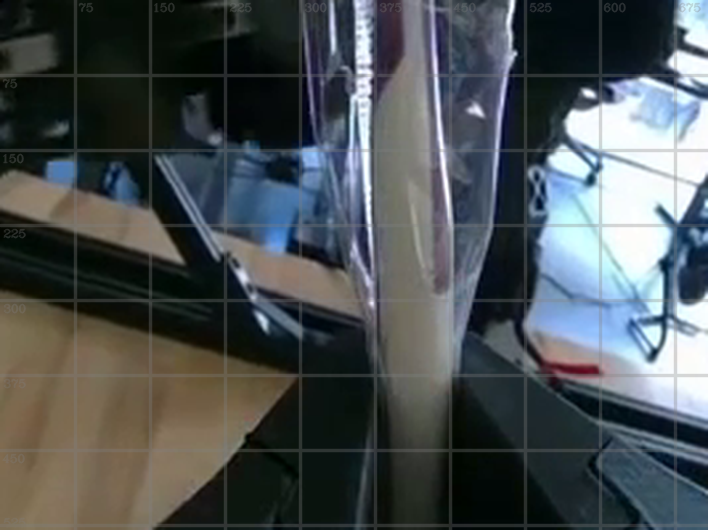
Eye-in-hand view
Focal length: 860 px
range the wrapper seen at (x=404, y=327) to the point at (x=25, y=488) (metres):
0.383
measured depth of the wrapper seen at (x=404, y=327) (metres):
0.088
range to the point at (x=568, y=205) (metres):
3.962
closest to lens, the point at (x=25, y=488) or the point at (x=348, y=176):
point at (x=348, y=176)
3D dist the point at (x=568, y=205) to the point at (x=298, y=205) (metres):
1.823
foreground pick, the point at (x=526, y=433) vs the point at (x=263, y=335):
point at (x=526, y=433)
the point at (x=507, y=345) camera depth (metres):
0.630
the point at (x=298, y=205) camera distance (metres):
2.543
